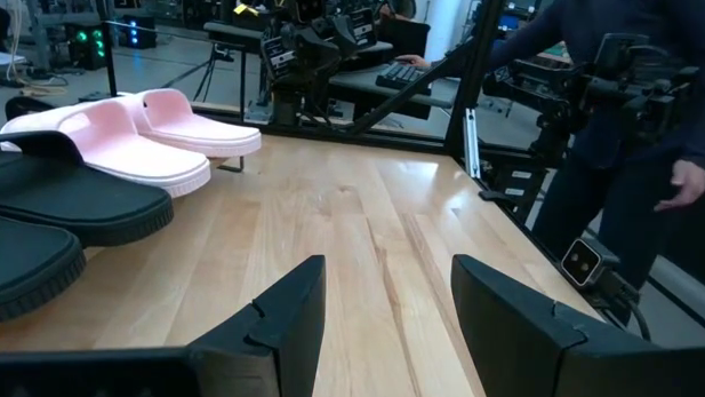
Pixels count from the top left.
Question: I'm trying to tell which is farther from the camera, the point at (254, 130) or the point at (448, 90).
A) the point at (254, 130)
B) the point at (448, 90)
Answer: B) the point at (448, 90)

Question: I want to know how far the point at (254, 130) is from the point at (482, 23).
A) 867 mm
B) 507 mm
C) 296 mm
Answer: B) 507 mm

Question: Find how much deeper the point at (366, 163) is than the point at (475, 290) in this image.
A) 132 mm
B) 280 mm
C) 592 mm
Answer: C) 592 mm

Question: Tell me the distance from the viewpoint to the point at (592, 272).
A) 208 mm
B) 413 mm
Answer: B) 413 mm

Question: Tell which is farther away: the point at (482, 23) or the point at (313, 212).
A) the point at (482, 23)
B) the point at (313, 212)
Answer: A) the point at (482, 23)

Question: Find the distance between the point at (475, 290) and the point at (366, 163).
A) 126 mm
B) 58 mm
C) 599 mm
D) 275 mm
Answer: C) 599 mm

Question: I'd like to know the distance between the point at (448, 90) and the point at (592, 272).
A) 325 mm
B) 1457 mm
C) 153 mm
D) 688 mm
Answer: D) 688 mm

